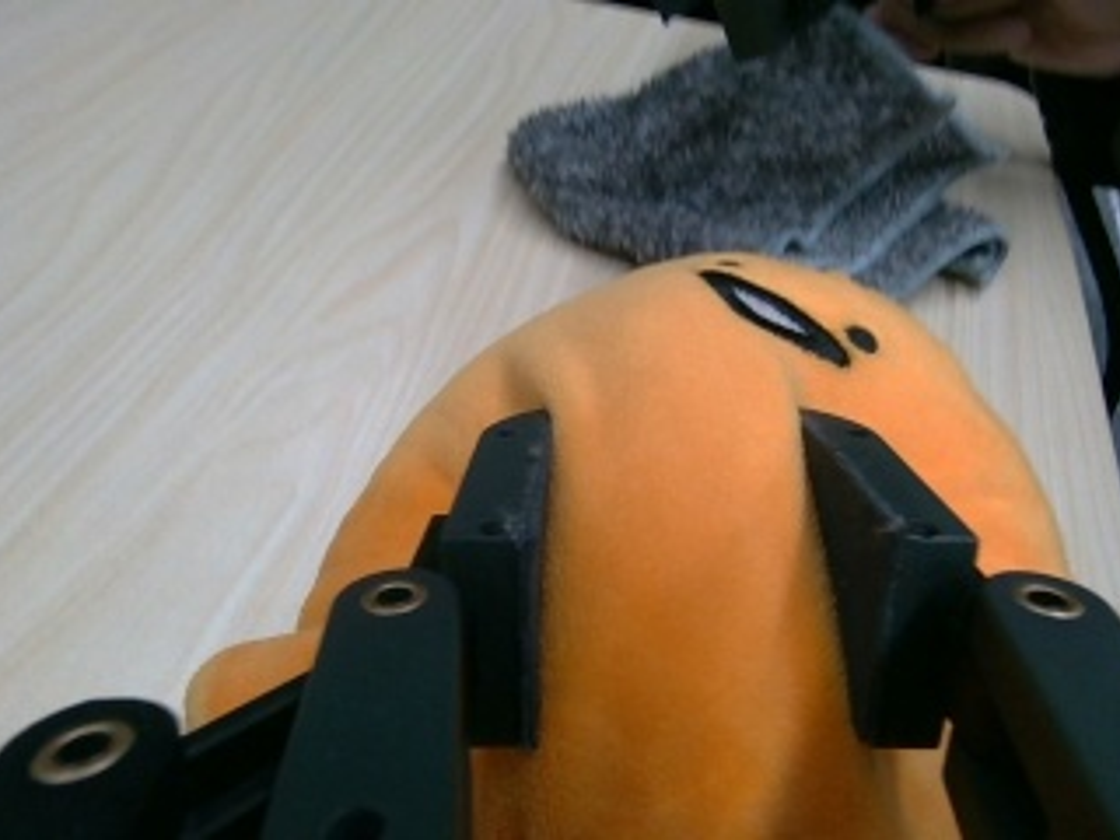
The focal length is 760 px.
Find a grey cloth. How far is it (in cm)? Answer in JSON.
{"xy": [789, 155], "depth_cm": 26.1}
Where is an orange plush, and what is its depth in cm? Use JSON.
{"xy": [701, 743], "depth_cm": 8.4}
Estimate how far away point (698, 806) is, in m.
0.082
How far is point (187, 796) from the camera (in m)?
0.060
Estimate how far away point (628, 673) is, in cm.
8.8
